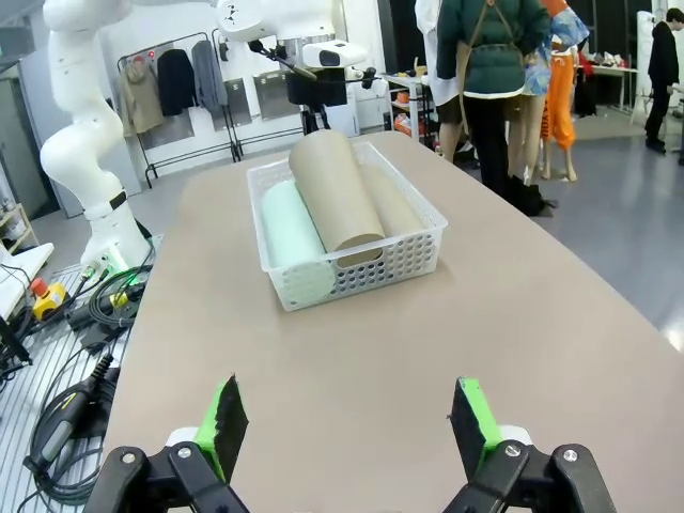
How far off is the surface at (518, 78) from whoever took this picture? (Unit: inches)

Roughly 63.7 inches from the viewpoint.

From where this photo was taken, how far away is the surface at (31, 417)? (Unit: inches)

It's roughly 19.9 inches from the lens.

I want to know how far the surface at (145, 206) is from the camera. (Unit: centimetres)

The depth is 317.3 centimetres.

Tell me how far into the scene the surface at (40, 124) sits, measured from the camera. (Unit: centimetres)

I'd estimate 281.5 centimetres.

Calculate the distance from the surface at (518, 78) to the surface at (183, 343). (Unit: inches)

Close to 74.6 inches.

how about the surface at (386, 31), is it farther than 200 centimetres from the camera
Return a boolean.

true

